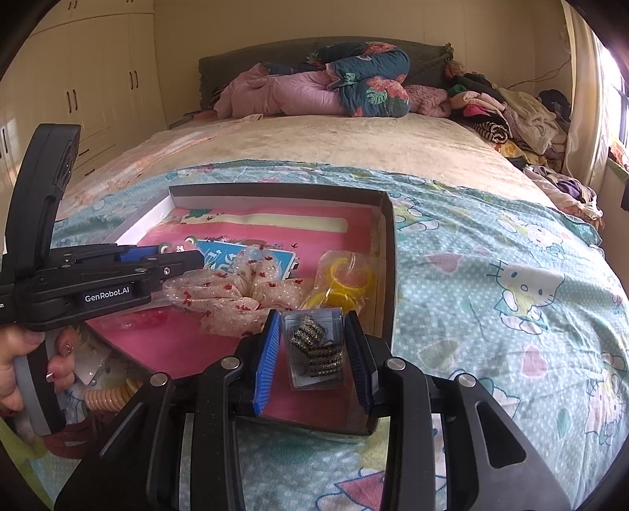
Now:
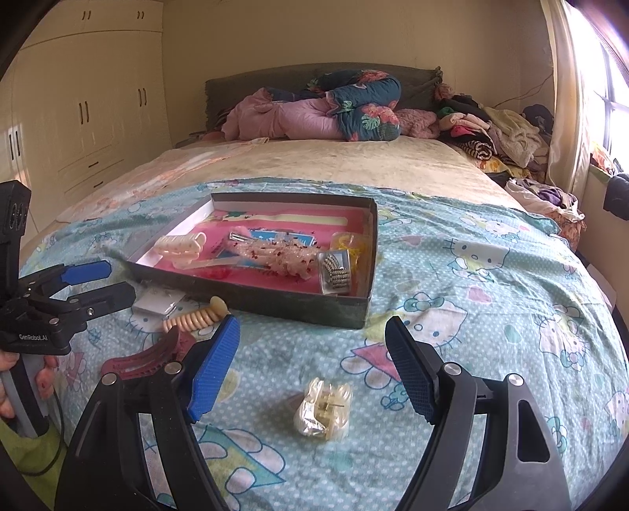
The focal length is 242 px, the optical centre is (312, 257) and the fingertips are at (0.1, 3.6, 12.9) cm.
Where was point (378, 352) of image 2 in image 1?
[379, 492]
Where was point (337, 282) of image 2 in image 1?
[319, 369]
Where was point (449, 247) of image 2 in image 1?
[494, 274]
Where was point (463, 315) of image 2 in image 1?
[514, 407]
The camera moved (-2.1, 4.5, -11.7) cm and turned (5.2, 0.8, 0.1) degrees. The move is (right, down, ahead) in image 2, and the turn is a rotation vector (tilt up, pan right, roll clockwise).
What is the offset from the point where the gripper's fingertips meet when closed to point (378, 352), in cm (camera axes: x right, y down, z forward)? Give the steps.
In image 1: (379, 492)
Lens distortion: too large to triangulate
Estimated depth ≈ 17.8 cm
Right of the camera ≈ 5.3 cm
Down from the camera ≈ 7.5 cm
Offset = (right, down, depth) − fingertips = (5.3, 7.5, 17.8) − (0.1, 3.6, 12.9) = (5.2, 3.9, 4.9) cm
Would closing now pinch that exact spot? no
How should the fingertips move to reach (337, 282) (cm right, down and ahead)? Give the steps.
In image 1: (319, 369)
Lens distortion: small
Without the rotation = (319, 369) rotated by (-5.2, -0.8, -0.1) degrees = (316, 397)
Parallax in y = 397 − 282 = 115 px
Pixels from centre = 397 − 257 = 140 px
Depth = (focal length × move down − pixels from centre × move ahead) / parallax = (242 × 4.5 − 140 × (-11.7)) / 115 = (1089 − (-1638)) / 115 = 2727 / 115 = 23.7 cm
Right of the camera = (x − centre x) × depth / focal length = (337 − 312) × 23.7 / 242 = 2.4 cm
Down from the camera = (y − centre y) × depth / focal length = (282 − 257) × 23.7 / 242 = 2.4 cm
Offset = (right, down, depth) − fingertips = (2.4, 2.4, 23.7) − (0.1, 3.6, 12.9) = (2.3, -1.2, 10.8) cm
Would closing now pinch that exact spot? no
